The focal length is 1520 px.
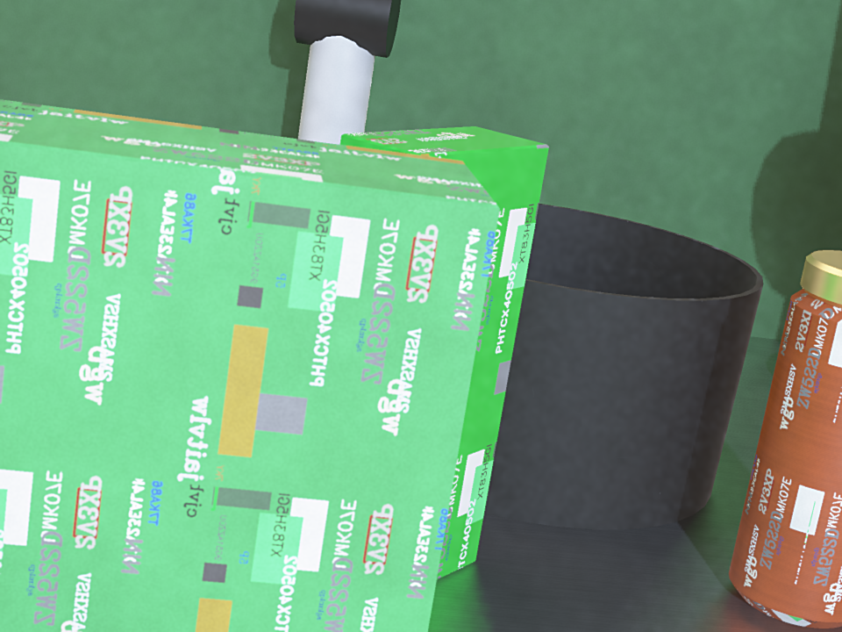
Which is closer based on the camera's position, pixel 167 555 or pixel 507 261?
pixel 167 555

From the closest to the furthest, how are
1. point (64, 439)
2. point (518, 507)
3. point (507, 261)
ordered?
point (64, 439) < point (507, 261) < point (518, 507)

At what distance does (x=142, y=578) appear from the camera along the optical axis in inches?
15.68

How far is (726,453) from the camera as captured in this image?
0.857m

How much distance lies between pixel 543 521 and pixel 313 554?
1.068ft

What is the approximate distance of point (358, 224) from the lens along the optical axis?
0.379 metres

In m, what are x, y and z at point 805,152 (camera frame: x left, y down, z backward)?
(-0.276, -0.117, -1.091)

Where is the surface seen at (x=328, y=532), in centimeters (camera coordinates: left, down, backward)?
(2.4, 5.7, -40.1)

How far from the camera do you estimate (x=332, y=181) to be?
14.90 inches

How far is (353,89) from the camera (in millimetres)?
944

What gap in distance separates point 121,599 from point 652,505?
38.0 centimetres

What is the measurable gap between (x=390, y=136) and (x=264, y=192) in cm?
20.1

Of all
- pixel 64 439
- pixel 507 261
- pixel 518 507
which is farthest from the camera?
pixel 518 507

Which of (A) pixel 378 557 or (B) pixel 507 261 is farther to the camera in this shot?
(B) pixel 507 261

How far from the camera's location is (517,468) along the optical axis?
2.323ft

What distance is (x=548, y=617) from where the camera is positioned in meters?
0.621

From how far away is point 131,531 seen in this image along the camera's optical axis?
1.294 feet

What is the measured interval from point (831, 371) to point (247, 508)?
12.15 inches

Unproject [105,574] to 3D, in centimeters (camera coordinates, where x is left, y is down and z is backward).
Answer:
(8.2, 6.7, -39.7)

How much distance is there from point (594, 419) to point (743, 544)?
0.089 metres

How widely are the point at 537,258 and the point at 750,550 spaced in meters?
0.271

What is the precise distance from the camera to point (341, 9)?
0.922 m
